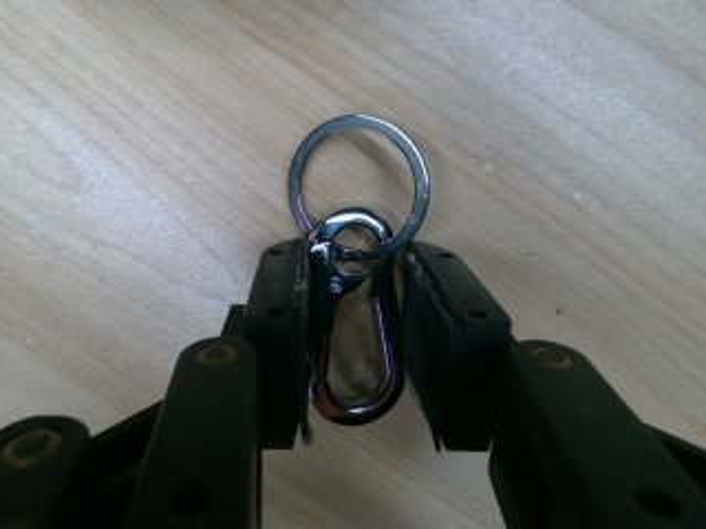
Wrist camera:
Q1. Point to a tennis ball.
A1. I can't answer that: there isn't a tennis ball in the photo.

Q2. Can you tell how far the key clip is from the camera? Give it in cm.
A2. 9.9 cm.

